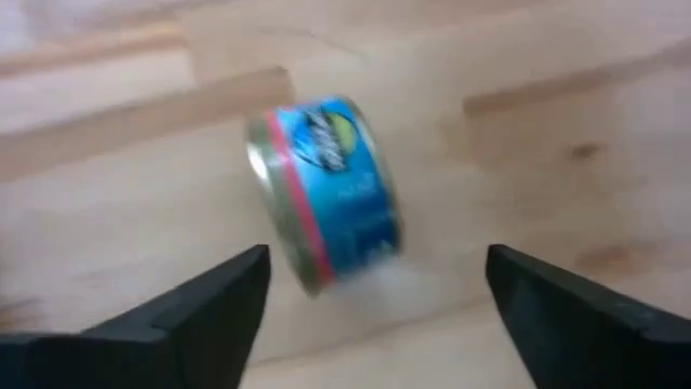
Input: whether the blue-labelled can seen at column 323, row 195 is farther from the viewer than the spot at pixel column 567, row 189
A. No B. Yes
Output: A.
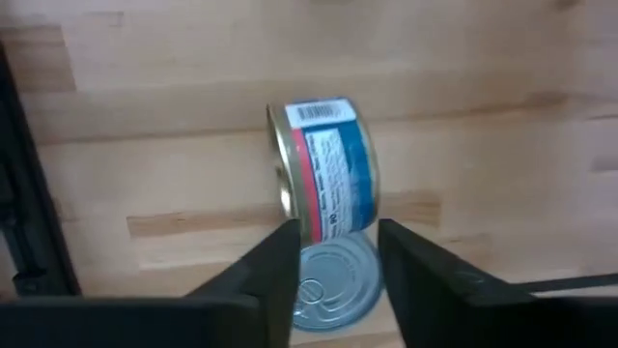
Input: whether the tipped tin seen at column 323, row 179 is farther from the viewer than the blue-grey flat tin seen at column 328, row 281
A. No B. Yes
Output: A.
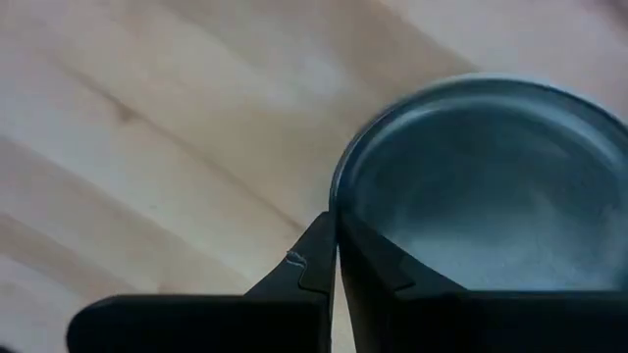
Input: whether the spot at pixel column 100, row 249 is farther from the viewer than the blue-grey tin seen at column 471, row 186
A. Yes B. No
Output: A.
